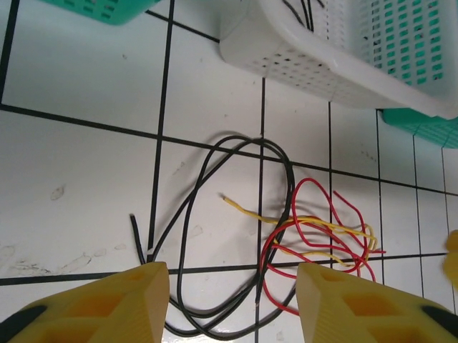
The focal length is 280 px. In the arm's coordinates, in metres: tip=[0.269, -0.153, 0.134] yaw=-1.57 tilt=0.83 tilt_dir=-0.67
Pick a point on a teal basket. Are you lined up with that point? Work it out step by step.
Teal basket: pixel (115, 12)
Spot straight below the gripper: (129, 246)
Offset right in the picture ≈ -0.025 m
Offset up in the picture ≈ 0.149 m
Picture right, in the arm's axes = (cos(yaw), sin(yaw)) = (cos(-1.57), sin(-1.57)) = (0.001, -1.000)
Picture up, in the arm's axes = (-sin(yaw), cos(yaw)) = (1.000, 0.001)
Move = offset right × picture right + offset up × picture up = -0.025 × (0.001, -1.000) + 0.149 × (1.000, 0.001) = (0.149, 0.025) m
New position = tip + move = (0.269, -0.153) + (0.149, 0.025) = (0.418, -0.128) m
Distance to move = √(0.149² + 0.025²) = 0.151 m
Lined up (within 0.02 m)? 0.151 ≥ 0.02, so no
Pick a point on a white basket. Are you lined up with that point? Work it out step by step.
White basket: pixel (376, 53)
Spot straight below the gripper: (129, 246)
Offset right in the picture ≈ 0.267 m
Offset up in the picture ≈ 0.215 m
Picture right, in the arm's axes = (cos(yaw), sin(yaw)) = (cos(-1.57), sin(-1.57)) = (0.001, -1.000)
Picture up, in the arm's axes = (-sin(yaw), cos(yaw)) = (1.000, 0.001)
Move = offset right × picture right + offset up × picture up = 0.267 × (0.001, -1.000) + 0.215 × (1.000, 0.001) = (0.215, -0.267) m
New position = tip + move = (0.269, -0.153) + (0.215, -0.267) = (0.484, -0.420) m
Distance to move = √(0.215² + (-0.267)²) = 0.343 m
Lined up (within 0.02 m)? 0.343 ≥ 0.02, so no
